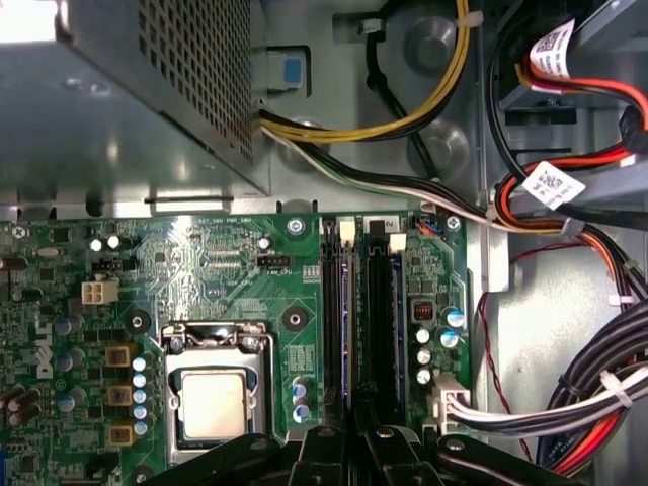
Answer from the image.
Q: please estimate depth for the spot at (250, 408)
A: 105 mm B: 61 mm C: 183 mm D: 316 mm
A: C: 183 mm
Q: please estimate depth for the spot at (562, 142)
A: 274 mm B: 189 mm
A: B: 189 mm
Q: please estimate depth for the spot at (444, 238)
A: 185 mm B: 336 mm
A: A: 185 mm
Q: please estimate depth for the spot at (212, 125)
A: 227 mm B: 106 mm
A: B: 106 mm
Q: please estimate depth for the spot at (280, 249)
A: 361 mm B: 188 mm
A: B: 188 mm
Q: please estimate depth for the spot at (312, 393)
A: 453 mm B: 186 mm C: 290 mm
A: B: 186 mm
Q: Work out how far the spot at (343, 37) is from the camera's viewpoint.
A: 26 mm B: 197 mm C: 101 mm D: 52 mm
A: B: 197 mm
